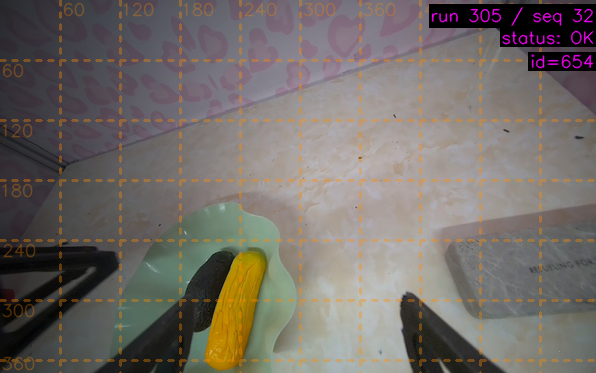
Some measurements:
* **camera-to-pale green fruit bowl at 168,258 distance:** 11.3 inches
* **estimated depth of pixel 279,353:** 9.5 inches
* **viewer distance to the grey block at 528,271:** 7.3 inches
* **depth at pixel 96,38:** 15.9 inches
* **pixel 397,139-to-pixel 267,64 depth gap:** 5.0 inches
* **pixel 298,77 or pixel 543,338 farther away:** pixel 298,77
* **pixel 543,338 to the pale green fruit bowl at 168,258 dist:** 16.3 inches
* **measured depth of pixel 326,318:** 9.6 inches
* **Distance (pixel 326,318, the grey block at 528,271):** 7.7 inches
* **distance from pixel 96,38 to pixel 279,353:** 23.7 inches
